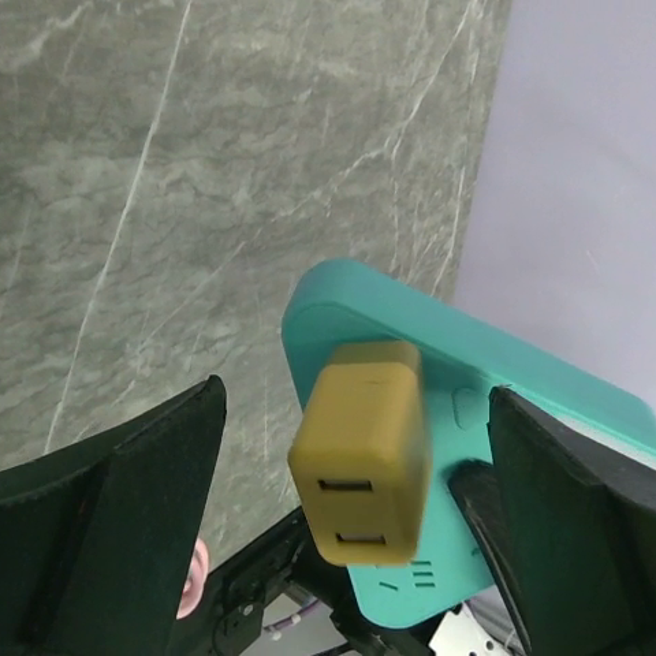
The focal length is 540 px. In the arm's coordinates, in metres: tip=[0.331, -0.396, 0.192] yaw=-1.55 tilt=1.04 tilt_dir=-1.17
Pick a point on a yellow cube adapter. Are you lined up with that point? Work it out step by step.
Yellow cube adapter: pixel (358, 458)
Where the gripper would land, going straight down: (308, 375)
Error right in the picture ≈ -0.028 m, after correcting for the viewing angle (in raw pixels, the point is right of the landing spot)
Error up in the picture ≈ 0.010 m, after correcting for the viewing angle (in raw pixels, the point is below the landing spot)
Picture right, in the arm's axes = (cos(yaw), sin(yaw)) = (cos(-1.55), sin(-1.55)) = (0.021, -1.000)
Picture up, in the arm's axes = (-sin(yaw), cos(yaw)) = (1.000, 0.021)
Move = error right × picture right + error up × picture up = -0.028 × (0.021, -1.000) + 0.010 × (1.000, 0.021) = (0.009, 0.028) m
Target = tip + move = (0.331, -0.396) + (0.009, 0.028) = (0.340, -0.368) m
Distance to move = √(0.009² + 0.028²) = 0.029 m
Lined up (within 0.02 m)? 0.029 ≥ 0.02, so no
